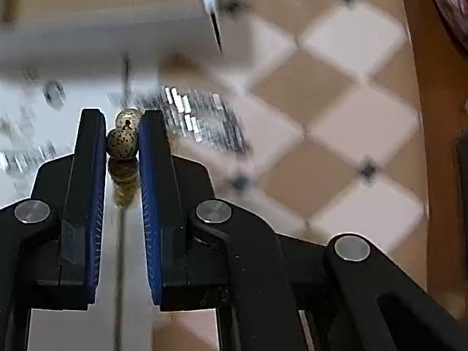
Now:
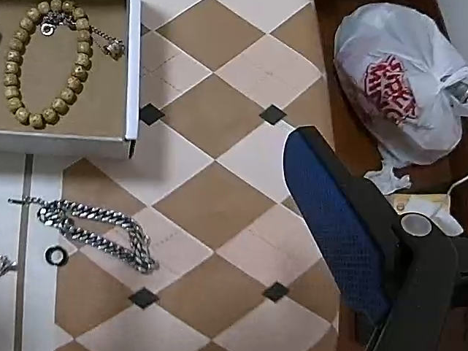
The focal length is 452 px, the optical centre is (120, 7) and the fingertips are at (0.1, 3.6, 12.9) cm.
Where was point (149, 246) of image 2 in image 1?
[242, 130]
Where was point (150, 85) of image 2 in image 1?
out of view
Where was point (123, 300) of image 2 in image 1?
[221, 182]
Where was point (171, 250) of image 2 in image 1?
[263, 133]
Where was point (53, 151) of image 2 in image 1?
[146, 44]
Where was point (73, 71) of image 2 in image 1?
out of view
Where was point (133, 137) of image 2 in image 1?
[213, 10]
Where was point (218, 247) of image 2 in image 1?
[307, 127]
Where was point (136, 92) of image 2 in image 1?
out of view
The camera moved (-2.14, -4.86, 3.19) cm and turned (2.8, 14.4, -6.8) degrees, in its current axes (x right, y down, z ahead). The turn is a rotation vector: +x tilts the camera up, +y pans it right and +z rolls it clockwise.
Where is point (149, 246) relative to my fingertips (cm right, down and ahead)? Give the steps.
Match in image 1: (242, 130)
Lens distortion: too large to triangulate
Estimated depth ≈ 24.7 cm
Right of the camera ≈ 1.8 cm
Down from the camera ≈ 14.5 cm
Offset = (right, down, depth) - fingertips = (1.8, 14.5, 24.7) - (0.1, 3.6, 12.9) = (1.7, 10.9, 11.8) cm
Between the fingers? no
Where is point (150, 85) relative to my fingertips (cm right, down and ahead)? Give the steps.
Match in image 1: out of view, so can't triangulate
Estimated depth ≈ 29.7 cm
Right of the camera = (x - centre x) × depth / focal length = (150 - 120) × 29.7 / 452 = 2.0 cm
Down from the camera = (y - centre y) × depth / focal length = (85 - 7) × 29.7 / 452 = 5.1 cm
Offset = (right, down, depth) - fingertips = (2.0, 5.1, 29.7) - (0.1, 3.6, 12.9) = (1.9, 1.5, 16.8) cm
Between the fingers? no
